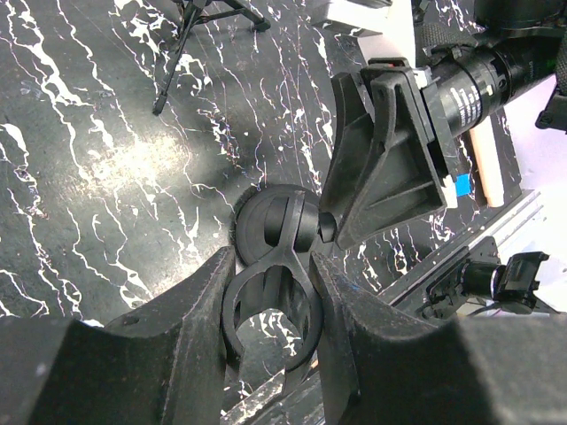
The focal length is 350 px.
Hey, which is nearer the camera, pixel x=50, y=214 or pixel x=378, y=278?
pixel x=50, y=214

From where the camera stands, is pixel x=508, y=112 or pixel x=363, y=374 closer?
pixel x=363, y=374

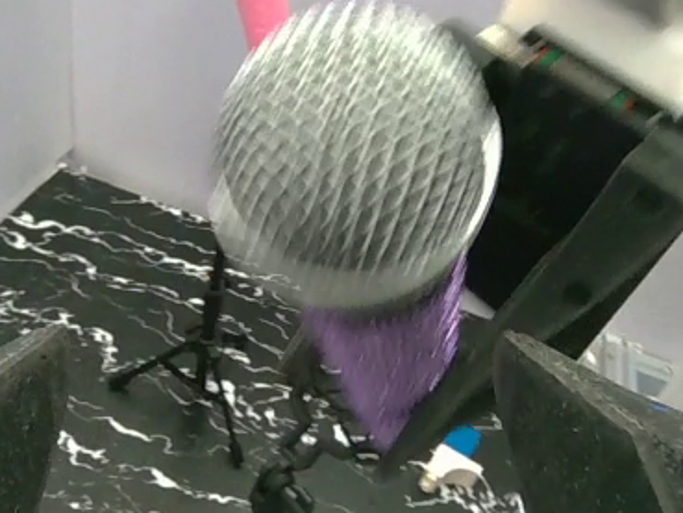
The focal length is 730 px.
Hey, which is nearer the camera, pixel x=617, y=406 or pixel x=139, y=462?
pixel x=617, y=406

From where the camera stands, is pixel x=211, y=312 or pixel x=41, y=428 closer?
pixel x=41, y=428

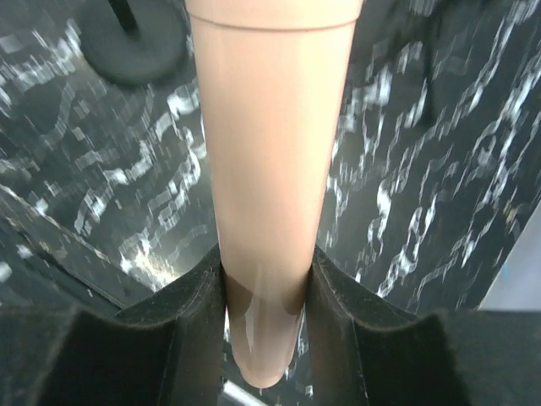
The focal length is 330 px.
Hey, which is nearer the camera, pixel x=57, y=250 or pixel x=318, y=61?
pixel x=318, y=61

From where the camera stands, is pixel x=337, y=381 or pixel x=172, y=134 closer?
pixel x=337, y=381

